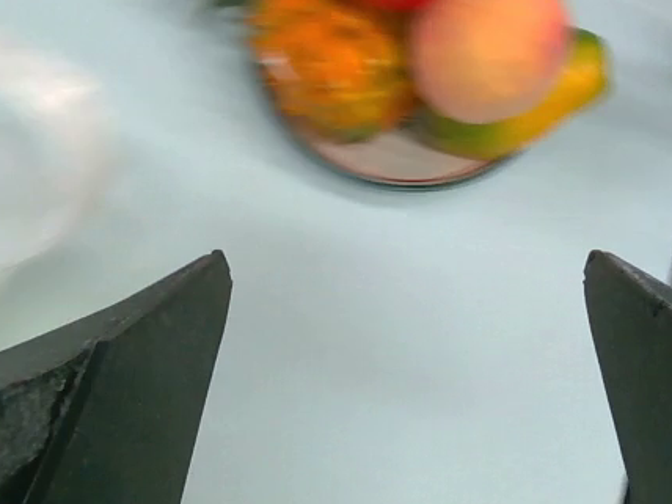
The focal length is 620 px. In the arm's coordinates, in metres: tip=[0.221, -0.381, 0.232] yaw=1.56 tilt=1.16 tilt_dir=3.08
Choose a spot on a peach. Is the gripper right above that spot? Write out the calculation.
Peach: pixel (492, 35)
Going straight down, the gripper lands at: (365, 327)
Gap right in the image ≈ 0.047 m
Gap up in the image ≈ 0.115 m
Image right, in the arm's axes = (cos(yaw), sin(yaw)) = (cos(1.56), sin(1.56)) = (0.011, 1.000)
Image up, in the arm's axes = (-sin(yaw), cos(yaw)) = (-1.000, 0.011)
Move = gap right * image right + gap up * image up = 0.047 * (0.011, 1.000) + 0.115 * (-1.000, 0.011) = (-0.114, 0.048) m
New position = tip + move = (0.221, -0.381) + (-0.114, 0.048) = (0.107, -0.333) m
Length of the move = sqrt((-0.114)^2 + 0.048^2) = 0.124 m
Lined up (within 0.02 m)? 0.124 >= 0.02, so no
